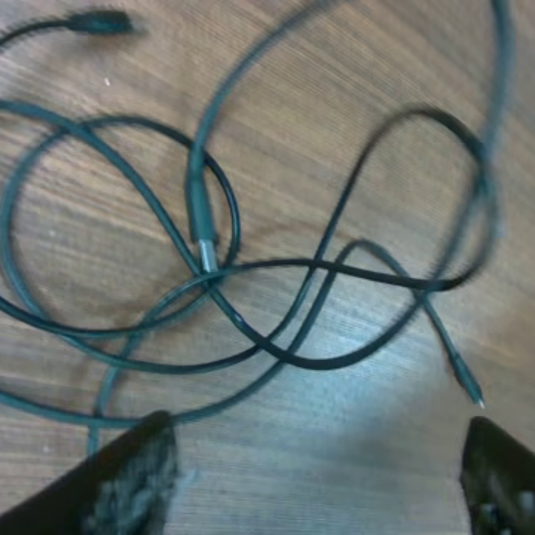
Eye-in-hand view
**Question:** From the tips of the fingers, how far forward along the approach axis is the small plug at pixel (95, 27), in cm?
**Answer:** 12.8 cm

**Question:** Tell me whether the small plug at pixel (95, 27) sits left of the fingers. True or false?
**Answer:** True

